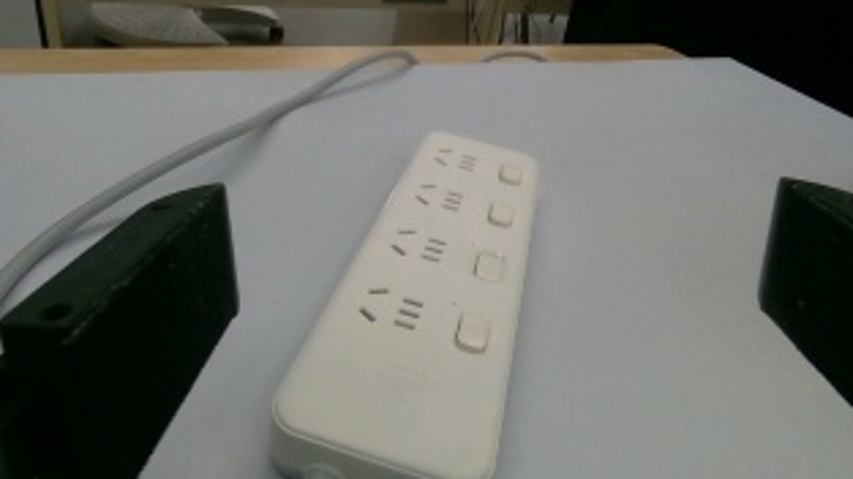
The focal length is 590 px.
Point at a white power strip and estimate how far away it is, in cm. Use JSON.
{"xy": [393, 390], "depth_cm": 19.3}
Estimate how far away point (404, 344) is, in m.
0.211
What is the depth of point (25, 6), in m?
1.228
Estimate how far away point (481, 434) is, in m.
0.186
